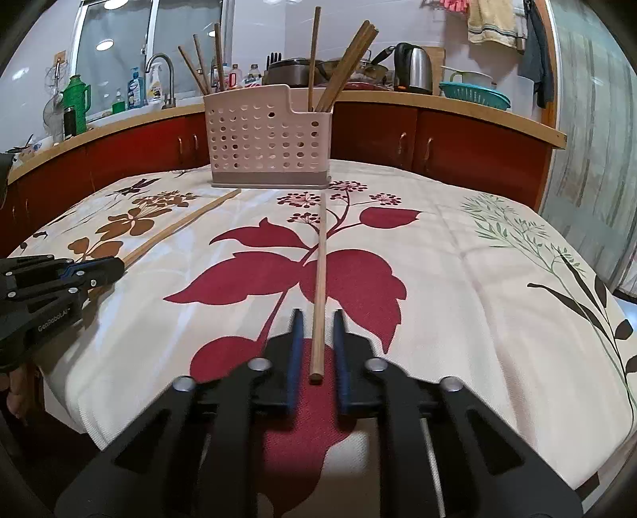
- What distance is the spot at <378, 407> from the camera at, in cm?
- 6.4cm
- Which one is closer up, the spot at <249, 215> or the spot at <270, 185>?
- the spot at <249, 215>
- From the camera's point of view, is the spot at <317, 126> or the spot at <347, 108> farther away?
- the spot at <347, 108>
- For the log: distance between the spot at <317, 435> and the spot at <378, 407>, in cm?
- 3.7cm
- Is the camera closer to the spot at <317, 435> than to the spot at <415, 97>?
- yes
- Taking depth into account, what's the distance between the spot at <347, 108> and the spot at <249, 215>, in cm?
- 65.1cm
